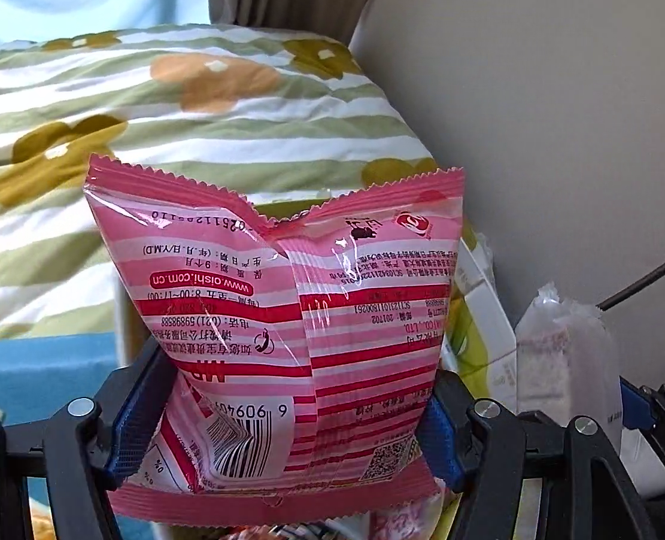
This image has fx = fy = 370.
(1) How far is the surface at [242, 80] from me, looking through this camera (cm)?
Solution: 76cm.
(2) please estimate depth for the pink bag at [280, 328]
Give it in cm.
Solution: 8cm.
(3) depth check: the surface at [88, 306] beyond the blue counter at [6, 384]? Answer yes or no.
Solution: Yes.
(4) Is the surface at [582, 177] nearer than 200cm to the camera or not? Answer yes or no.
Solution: Yes.
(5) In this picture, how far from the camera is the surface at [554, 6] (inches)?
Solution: 21in.
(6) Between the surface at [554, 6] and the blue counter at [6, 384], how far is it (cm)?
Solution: 108cm.
